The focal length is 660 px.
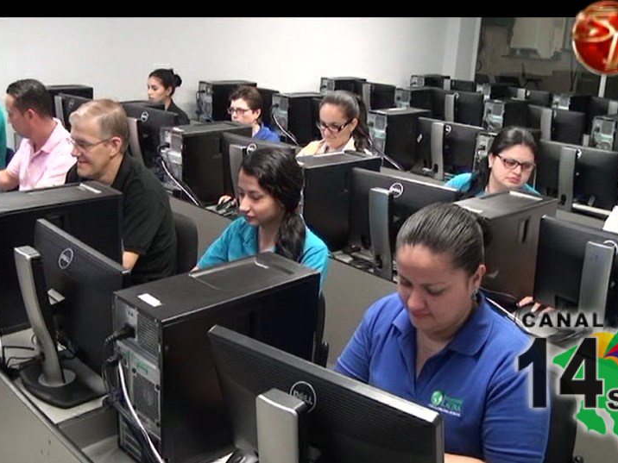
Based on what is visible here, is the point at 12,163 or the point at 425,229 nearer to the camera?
the point at 425,229

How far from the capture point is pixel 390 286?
2.39 m

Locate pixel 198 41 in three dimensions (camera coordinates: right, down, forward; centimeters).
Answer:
(-103, -176, 612)

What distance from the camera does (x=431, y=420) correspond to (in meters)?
0.86

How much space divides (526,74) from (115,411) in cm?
805

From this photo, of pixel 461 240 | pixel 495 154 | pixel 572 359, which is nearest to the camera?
pixel 461 240

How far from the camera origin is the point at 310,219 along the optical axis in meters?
2.67

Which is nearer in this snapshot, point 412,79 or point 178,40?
point 178,40

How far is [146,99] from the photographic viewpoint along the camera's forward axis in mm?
5828

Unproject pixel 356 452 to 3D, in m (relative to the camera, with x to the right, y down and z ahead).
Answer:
(0.07, 0.32, 0.96)

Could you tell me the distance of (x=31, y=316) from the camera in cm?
152

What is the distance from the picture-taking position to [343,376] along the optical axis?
0.95m

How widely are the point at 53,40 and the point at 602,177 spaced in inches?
168

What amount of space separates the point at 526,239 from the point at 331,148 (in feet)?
4.94

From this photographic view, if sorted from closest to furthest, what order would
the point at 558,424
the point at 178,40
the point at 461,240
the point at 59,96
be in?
1. the point at 461,240
2. the point at 558,424
3. the point at 59,96
4. the point at 178,40

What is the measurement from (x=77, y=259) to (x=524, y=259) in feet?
4.57

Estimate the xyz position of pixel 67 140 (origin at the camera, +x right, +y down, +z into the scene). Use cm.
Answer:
(-103, -39, 279)

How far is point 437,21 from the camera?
28.0 feet

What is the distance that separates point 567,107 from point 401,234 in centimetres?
593

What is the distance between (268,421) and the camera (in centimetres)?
97

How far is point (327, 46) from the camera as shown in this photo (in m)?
7.24

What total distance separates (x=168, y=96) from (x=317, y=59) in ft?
8.27

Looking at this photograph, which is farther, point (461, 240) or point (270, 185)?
point (270, 185)
